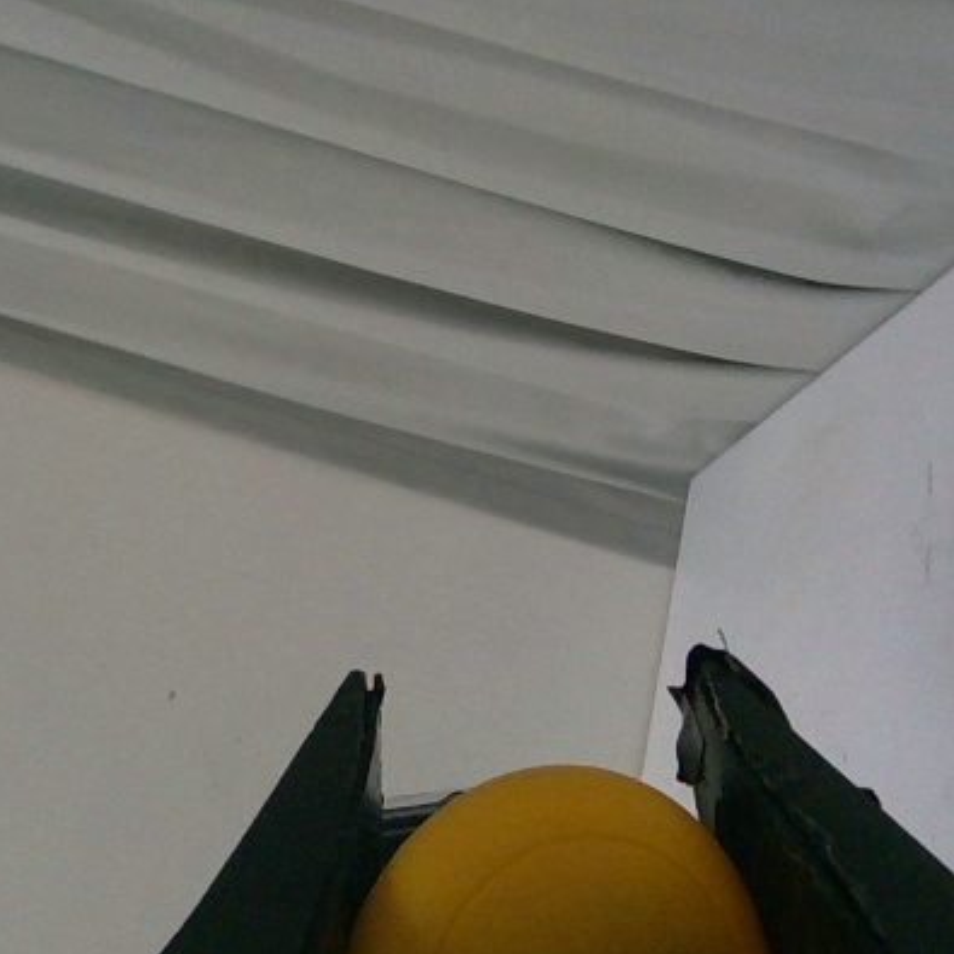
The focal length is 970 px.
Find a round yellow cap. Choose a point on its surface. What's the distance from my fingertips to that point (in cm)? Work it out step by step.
Where the fingertips would meet: pixel (492, 686), depth ≈ 10.0 cm
Round yellow cap: pixel (561, 916), depth ≈ 7.3 cm
Ahead = object depth - fingertip depth = 7.3 - 10.0 = -2.7 cm
Right of the fingertips ≈ 0.3 cm
Down from the fingertips ≈ 1.2 cm
Total distance = √(ahead² + right² + down²) = √((-2.7)² + 0.3² + 1.2²) = 3.0 cm
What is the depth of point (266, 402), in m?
0.918
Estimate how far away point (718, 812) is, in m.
0.088
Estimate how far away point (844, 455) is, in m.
0.663
